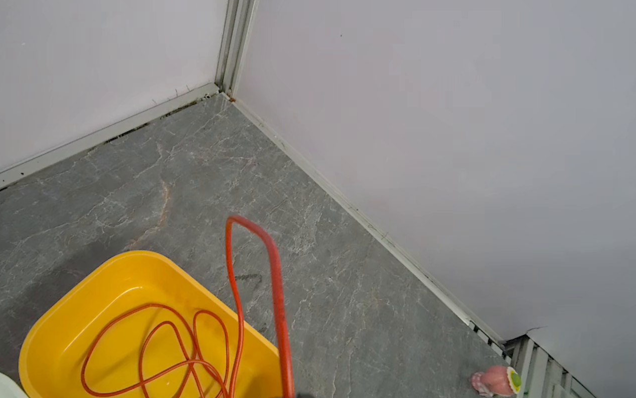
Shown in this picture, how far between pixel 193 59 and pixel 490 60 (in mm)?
466

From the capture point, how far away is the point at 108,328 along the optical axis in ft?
1.137

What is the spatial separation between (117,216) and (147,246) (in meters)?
0.058

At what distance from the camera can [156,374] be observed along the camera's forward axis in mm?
344

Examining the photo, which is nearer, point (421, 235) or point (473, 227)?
point (473, 227)

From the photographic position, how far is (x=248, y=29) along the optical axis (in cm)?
62.0

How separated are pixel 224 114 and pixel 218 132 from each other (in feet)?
0.158

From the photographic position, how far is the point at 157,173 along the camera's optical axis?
49.3cm

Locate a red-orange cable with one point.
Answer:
[280,315]

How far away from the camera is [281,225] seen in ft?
1.748

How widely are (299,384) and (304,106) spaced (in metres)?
0.439

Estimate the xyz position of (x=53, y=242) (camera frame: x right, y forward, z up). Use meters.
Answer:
(-0.324, 0.377, -0.050)

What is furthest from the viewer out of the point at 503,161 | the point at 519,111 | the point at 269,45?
the point at 269,45

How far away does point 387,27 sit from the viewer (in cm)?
50.8

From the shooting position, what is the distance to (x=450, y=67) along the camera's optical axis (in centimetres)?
49.0

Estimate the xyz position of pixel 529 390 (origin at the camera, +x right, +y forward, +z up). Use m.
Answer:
(0.334, 0.555, -0.287)

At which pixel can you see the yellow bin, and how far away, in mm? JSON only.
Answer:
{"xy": [46, 332], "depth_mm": 282}

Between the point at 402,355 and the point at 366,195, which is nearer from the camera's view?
the point at 402,355

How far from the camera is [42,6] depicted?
1.164 feet
